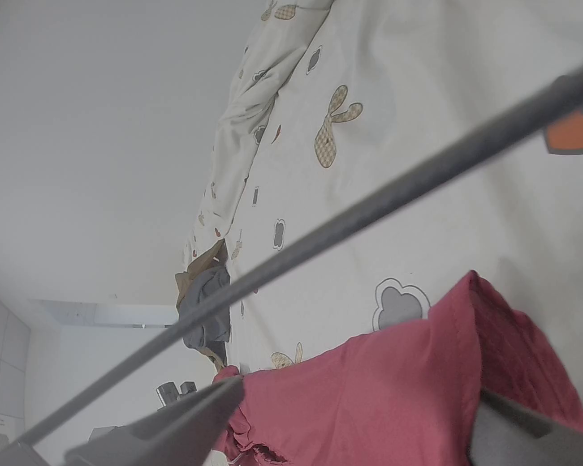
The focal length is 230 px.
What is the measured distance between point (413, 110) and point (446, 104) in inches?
0.96

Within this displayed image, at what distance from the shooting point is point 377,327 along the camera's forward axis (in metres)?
0.135

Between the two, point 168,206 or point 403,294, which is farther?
point 168,206

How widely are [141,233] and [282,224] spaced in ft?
4.897

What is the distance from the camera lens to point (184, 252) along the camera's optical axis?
158.2cm

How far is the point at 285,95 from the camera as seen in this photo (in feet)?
1.319

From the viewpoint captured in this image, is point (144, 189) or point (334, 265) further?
point (144, 189)

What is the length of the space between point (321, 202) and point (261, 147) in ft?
1.124

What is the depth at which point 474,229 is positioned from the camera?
0.085 meters

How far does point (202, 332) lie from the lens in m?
0.674

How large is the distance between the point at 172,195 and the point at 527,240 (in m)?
1.446

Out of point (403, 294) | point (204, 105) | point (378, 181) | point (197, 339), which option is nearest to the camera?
point (403, 294)

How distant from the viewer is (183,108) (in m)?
0.937

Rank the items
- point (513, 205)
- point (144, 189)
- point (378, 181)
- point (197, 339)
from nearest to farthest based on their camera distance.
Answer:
1. point (513, 205)
2. point (378, 181)
3. point (197, 339)
4. point (144, 189)

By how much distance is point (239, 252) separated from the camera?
0.590 meters

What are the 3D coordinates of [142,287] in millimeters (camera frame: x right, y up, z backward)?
(-1337, -435, -1904)

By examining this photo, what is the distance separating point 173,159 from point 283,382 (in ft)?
3.907

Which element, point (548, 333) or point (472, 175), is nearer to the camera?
point (548, 333)

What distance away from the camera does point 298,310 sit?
24.6 cm

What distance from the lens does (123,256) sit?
158.4 centimetres

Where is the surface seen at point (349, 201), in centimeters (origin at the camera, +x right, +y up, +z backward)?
(4.5, 2.5, -18.1)

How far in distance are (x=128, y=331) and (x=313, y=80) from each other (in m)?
4.033

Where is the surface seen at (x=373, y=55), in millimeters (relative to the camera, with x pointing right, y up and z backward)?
(64, 160, -172)
